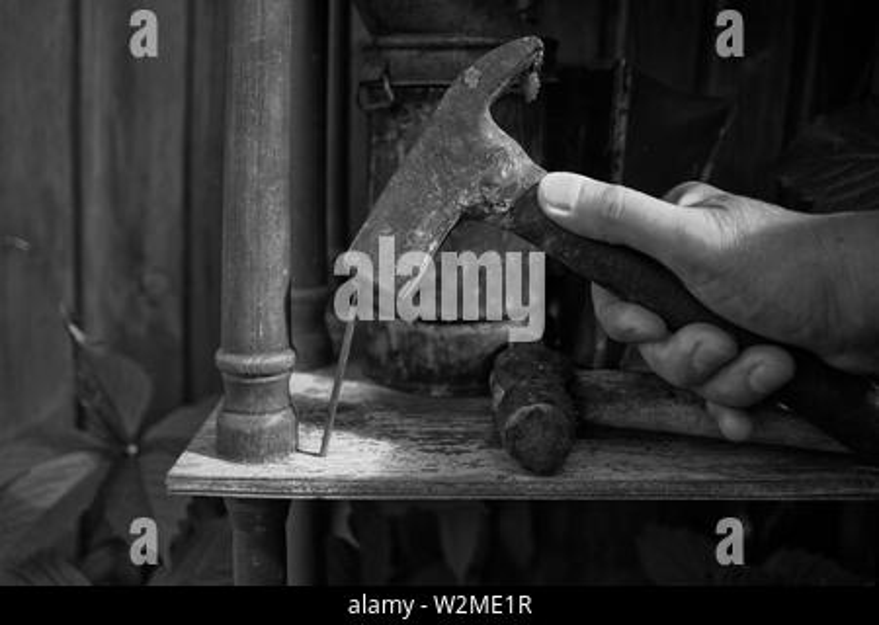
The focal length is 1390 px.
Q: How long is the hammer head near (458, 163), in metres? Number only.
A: 0.126
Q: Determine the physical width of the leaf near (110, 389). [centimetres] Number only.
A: 3.9
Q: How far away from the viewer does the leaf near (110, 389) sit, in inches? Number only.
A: 30.2
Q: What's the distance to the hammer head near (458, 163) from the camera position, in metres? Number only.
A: 0.573
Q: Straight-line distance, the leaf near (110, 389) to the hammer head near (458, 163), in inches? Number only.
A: 11.4
